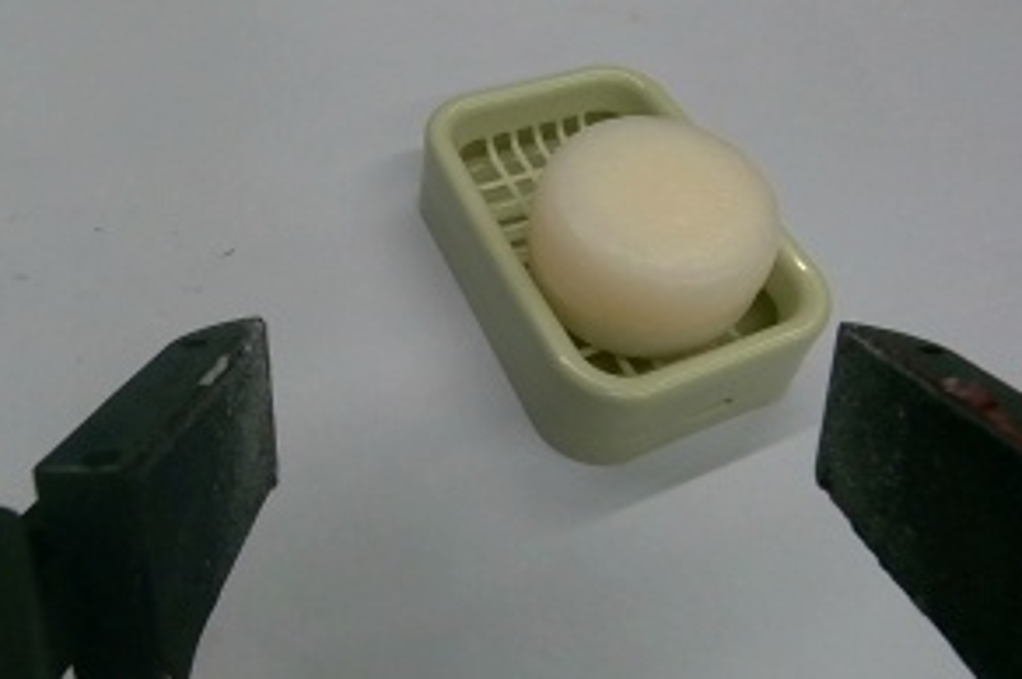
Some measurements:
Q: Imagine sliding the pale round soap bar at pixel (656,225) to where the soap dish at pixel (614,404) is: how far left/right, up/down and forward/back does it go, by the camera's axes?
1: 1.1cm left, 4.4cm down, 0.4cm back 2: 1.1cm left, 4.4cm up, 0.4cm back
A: 1
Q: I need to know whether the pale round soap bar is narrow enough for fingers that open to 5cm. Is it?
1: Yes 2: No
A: 2
